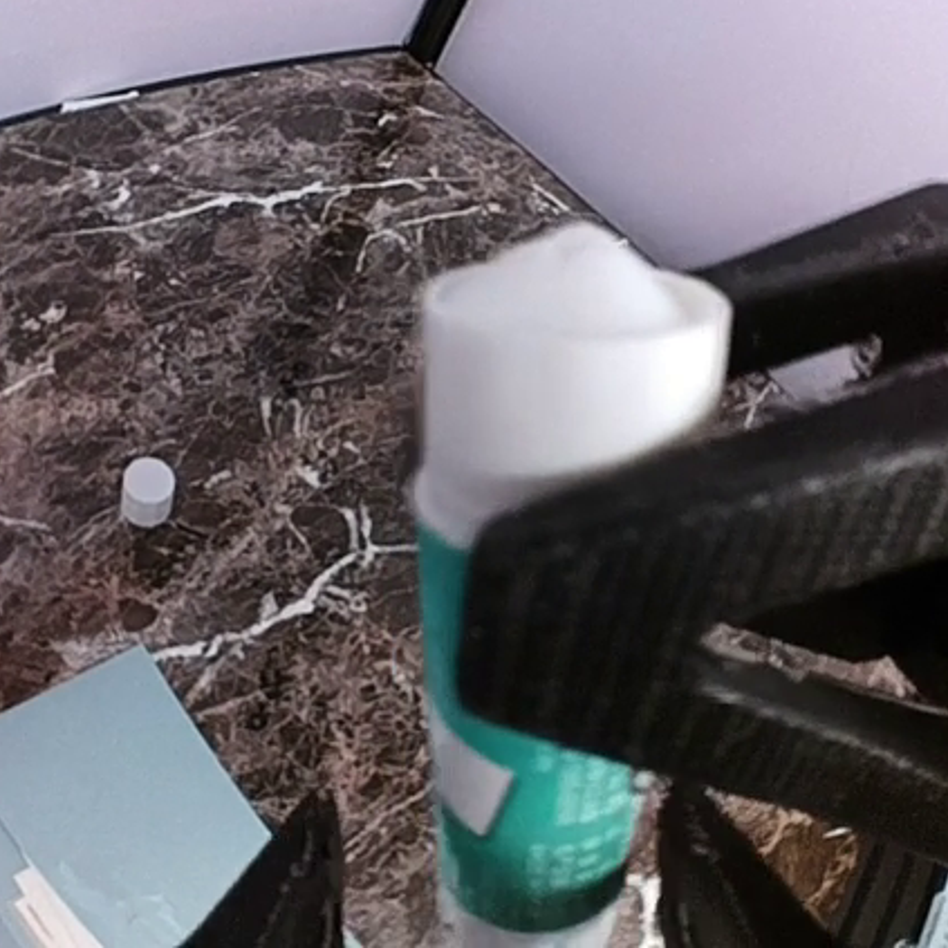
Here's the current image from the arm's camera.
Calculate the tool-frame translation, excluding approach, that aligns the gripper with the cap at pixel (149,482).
Move 150 mm left and 68 mm down.

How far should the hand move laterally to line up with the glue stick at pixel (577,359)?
Roughly 3 mm right.

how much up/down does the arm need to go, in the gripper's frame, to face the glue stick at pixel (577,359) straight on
About 71 mm up.

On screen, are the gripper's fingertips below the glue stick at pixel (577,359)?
Yes.

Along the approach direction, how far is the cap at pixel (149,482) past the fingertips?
Something like 210 mm.

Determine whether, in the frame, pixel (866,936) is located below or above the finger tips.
Pixel (866,936) appears below the finger tips in the frame.

